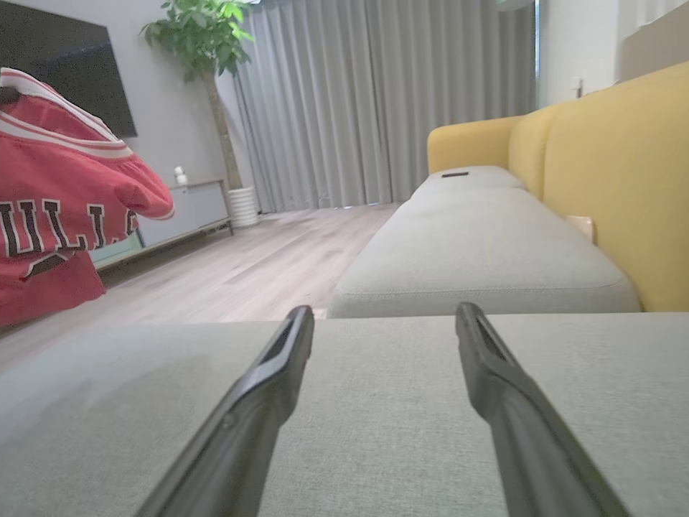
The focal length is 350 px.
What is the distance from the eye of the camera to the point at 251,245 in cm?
290.4

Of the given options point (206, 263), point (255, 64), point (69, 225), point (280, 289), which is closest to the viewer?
point (69, 225)

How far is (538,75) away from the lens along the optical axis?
3096 mm

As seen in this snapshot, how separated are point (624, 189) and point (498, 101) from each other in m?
3.200

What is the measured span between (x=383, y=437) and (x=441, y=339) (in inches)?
6.03

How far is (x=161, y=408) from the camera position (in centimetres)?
34.0

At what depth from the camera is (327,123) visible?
13.068ft

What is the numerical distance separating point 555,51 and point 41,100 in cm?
305.3

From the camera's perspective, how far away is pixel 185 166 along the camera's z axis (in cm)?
342.1

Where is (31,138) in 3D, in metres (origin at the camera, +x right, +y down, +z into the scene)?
(-0.271, -0.104, 0.331)

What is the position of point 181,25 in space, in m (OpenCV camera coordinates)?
(-1.359, -1.955, 3.205)

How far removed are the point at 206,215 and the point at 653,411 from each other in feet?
10.506

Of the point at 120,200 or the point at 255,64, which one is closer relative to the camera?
the point at 120,200

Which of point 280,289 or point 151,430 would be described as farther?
point 280,289

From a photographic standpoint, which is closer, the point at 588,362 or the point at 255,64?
the point at 588,362

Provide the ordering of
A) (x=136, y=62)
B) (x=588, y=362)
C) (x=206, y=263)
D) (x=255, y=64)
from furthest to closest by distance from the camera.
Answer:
(x=255, y=64) → (x=136, y=62) → (x=206, y=263) → (x=588, y=362)

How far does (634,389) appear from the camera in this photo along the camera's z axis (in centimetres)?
24.9

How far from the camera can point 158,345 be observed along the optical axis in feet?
1.593

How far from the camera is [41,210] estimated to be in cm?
33.1

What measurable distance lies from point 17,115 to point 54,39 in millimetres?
2771

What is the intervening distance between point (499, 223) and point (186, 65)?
352.8 centimetres

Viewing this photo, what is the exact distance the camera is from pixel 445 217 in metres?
1.009

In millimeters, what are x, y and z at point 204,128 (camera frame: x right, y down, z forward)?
(-1348, -1253, 3673)
